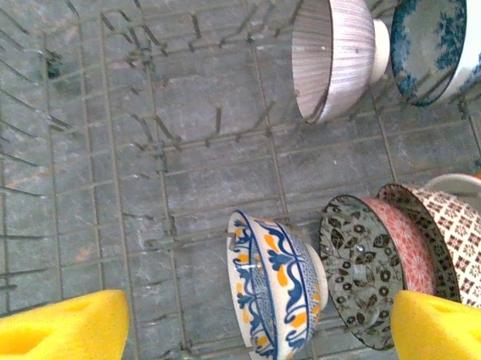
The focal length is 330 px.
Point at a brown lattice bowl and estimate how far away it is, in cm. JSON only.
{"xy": [451, 248], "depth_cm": 19.4}
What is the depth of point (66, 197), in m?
0.345
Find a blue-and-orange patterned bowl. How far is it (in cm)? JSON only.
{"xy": [273, 290], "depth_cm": 19.9}
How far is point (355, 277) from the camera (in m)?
0.304
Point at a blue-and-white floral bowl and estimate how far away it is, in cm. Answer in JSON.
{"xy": [451, 41], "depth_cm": 30.0}
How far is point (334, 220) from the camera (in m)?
0.299
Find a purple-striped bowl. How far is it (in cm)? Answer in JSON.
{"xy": [332, 50], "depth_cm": 21.8}
